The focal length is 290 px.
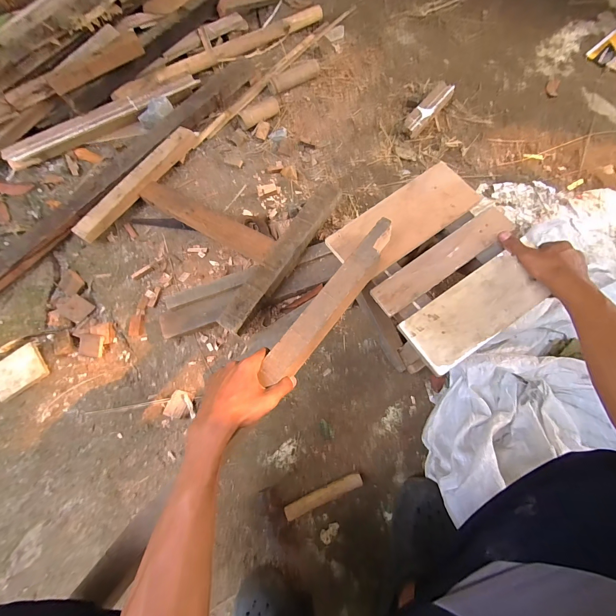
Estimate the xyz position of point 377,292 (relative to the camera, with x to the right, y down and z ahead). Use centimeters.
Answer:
(12.0, -2.6, 50.0)

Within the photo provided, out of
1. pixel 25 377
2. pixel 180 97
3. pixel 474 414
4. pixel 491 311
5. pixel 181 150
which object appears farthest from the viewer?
pixel 180 97

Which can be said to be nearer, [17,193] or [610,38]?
[17,193]

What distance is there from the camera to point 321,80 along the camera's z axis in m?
1.029

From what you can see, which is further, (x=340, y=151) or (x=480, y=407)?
(x=340, y=151)

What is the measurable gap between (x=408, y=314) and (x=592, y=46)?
4.531 ft

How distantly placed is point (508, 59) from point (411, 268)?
111.4 cm

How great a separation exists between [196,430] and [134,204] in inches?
31.73

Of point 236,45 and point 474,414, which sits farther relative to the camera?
point 236,45

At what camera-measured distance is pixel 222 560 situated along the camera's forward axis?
0.598 metres

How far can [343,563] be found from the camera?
591 mm

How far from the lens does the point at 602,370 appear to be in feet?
1.062

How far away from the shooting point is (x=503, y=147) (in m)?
0.951

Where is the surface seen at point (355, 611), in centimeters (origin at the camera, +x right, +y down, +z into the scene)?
(9.3, 58.8, 56.3)

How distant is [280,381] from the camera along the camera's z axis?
0.408m

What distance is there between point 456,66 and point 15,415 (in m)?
1.690

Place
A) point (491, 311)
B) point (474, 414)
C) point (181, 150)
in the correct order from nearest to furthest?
1. point (491, 311)
2. point (474, 414)
3. point (181, 150)

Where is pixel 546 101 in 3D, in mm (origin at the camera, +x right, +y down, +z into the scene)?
(813, -704, 989)

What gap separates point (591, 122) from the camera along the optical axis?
93.8cm

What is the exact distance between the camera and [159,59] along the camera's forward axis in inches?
41.14

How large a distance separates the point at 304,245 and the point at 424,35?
3.439 feet

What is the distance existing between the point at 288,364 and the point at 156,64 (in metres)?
1.271

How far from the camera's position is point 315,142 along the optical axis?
964mm
